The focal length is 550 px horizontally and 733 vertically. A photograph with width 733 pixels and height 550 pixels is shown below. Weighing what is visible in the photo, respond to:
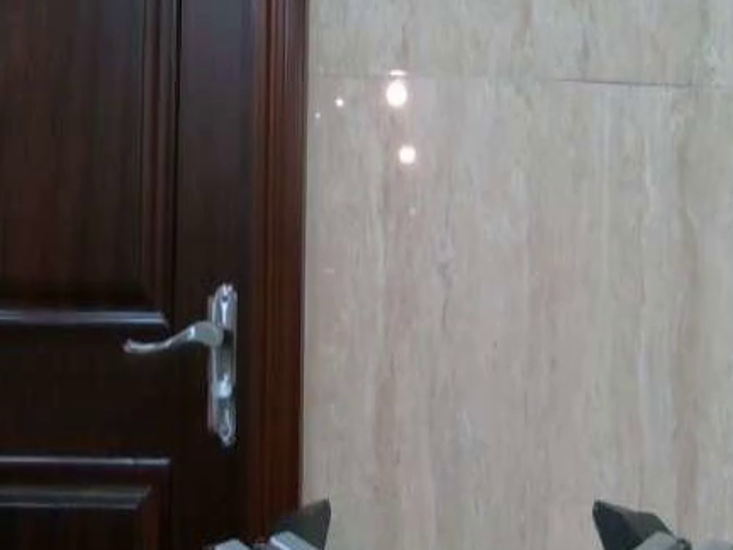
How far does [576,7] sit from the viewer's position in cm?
59.7

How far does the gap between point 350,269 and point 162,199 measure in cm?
27.6

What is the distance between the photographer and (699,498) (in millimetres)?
543

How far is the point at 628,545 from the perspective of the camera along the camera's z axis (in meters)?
0.156

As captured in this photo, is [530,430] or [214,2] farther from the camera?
[214,2]

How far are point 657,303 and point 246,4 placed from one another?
562 millimetres

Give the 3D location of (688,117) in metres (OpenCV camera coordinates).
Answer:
(0.353, -0.130, 0.576)

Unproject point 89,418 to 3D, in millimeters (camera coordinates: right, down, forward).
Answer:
(-341, 135, 721)

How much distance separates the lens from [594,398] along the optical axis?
563 millimetres

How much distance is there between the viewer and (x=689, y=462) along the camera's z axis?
54.7 cm

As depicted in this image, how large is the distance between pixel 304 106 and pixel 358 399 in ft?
0.786

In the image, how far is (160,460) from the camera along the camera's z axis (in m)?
0.707

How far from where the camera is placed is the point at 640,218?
1.880 feet

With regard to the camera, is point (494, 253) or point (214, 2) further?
point (214, 2)

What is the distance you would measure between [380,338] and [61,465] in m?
0.432

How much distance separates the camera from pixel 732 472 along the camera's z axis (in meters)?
0.541

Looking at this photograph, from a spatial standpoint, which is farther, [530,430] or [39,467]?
[39,467]

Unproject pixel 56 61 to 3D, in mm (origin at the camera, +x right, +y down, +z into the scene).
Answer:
(-382, -197, 757)

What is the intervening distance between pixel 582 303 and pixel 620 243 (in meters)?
0.064

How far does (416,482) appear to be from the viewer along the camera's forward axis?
22.74 inches

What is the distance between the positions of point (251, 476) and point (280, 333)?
11.6 cm
